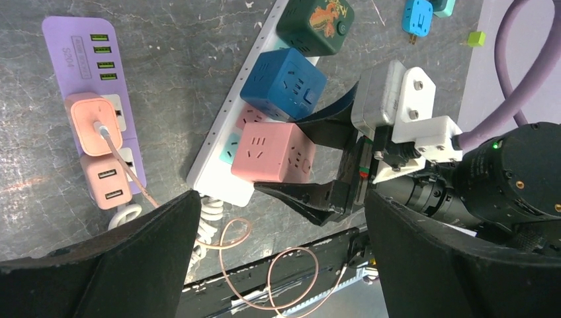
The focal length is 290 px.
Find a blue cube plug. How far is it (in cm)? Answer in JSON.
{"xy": [285, 83], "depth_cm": 28.2}
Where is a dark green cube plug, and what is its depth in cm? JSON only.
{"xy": [316, 20], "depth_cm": 28.6}
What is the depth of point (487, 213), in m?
0.192
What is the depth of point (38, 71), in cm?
24.0
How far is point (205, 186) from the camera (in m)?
0.323
